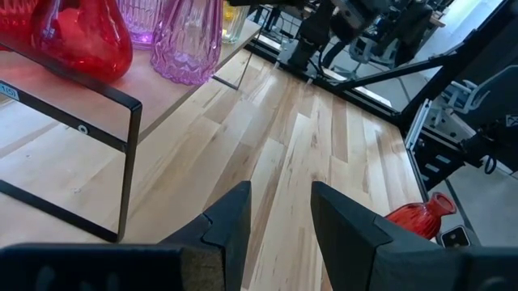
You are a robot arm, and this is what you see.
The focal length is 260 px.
Gripper-to-red vase at (x=416, y=217) alignment offset, please. Give it in mm. No need to be exact. Positive means left and down.
(-226, +179)
How far do I shift left or right to line up with the pink vase at (x=188, y=31)? Give it in mm. No need to be exact. Count left as positive.
+82
Quick check: fingertips to the black frame rail at (x=125, y=145), along the approach axis, how far? Give it in mm. No need to be exact.
82
As seen by the hand camera, should the hand move up or down to line up on the pink vase at (x=188, y=31)?
up
